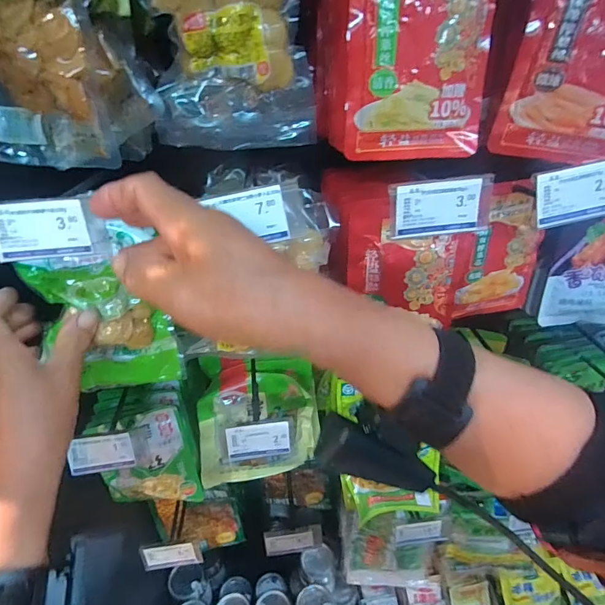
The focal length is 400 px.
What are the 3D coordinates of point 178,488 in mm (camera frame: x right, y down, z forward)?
(-162, 243, 524)

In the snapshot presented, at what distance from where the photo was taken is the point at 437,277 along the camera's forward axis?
40.3 centimetres

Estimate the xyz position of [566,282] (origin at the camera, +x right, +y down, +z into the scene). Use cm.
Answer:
(31.7, -2.4, 48.3)

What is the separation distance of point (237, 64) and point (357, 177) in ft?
0.585

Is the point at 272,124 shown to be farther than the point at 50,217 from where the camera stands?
Yes

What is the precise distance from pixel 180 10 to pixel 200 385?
17.09 inches

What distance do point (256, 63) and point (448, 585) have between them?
99.0cm

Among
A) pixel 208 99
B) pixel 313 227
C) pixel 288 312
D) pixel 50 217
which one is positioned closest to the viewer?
pixel 288 312

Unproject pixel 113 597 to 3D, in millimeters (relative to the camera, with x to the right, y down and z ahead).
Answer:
(-316, 494, 672)

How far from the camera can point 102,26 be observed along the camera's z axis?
0.361 m

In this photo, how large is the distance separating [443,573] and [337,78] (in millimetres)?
944

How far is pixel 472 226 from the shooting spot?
12.55 inches

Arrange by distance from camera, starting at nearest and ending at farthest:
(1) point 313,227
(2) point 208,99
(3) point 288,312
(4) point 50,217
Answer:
1. (3) point 288,312
2. (4) point 50,217
3. (2) point 208,99
4. (1) point 313,227

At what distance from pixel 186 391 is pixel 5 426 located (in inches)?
11.53

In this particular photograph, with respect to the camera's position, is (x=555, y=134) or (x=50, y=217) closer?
(x=50, y=217)

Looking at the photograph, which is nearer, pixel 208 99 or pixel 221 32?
pixel 221 32

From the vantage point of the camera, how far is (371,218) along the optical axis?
1.256ft

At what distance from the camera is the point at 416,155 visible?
36.5cm

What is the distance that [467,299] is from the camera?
46.3 centimetres

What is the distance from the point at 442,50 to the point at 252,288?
258mm

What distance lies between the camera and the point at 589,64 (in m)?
0.311

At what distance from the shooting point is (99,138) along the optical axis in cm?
32.5

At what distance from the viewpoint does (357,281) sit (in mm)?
409
